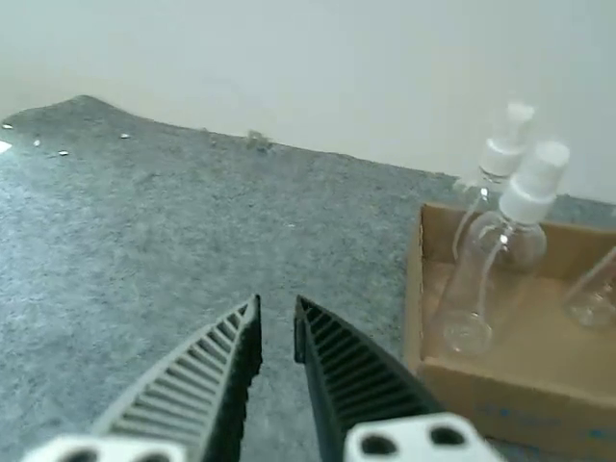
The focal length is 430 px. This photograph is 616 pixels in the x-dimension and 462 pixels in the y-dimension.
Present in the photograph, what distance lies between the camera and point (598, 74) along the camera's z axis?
38.2 centimetres

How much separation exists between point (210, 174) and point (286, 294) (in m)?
0.186

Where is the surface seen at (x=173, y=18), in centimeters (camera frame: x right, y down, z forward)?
(-14.0, -22.5, 45.8)

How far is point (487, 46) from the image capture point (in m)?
0.394

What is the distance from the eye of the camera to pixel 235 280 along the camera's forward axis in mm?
331

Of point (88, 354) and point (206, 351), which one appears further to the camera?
point (88, 354)

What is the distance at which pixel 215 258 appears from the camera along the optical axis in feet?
1.146

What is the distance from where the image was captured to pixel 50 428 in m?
0.236

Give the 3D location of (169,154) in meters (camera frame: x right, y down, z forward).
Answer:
(-0.150, -0.086, 0.478)

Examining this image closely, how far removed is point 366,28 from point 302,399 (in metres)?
0.336

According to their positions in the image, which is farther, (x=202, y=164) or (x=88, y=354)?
(x=202, y=164)

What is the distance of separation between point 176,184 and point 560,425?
14.37 inches

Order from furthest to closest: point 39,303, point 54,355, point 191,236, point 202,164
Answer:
point 202,164, point 191,236, point 39,303, point 54,355

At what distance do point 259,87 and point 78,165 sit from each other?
0.676 feet

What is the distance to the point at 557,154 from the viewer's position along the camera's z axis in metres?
0.198

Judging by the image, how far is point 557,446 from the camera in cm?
22.6

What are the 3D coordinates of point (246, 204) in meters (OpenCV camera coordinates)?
(-0.057, -0.027, 0.410)

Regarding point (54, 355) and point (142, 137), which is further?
point (142, 137)

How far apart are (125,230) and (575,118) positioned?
42.2 centimetres

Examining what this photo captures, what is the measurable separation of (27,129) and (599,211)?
24.30 inches

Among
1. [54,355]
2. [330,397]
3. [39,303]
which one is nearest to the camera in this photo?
[330,397]

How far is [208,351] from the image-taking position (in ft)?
0.333

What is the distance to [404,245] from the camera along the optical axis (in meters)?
0.373
